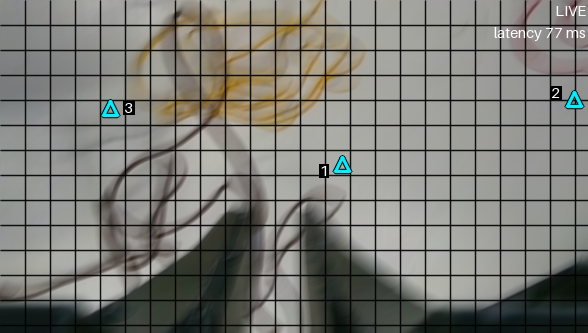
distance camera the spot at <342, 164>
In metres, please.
0.273 m.
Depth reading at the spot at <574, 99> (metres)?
The camera is 0.365 m from the spot at <574, 99>.
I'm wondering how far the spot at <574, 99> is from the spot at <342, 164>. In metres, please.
Around 0.210 m, point to point.
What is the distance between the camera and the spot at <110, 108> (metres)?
The camera is 0.196 m from the spot at <110, 108>.
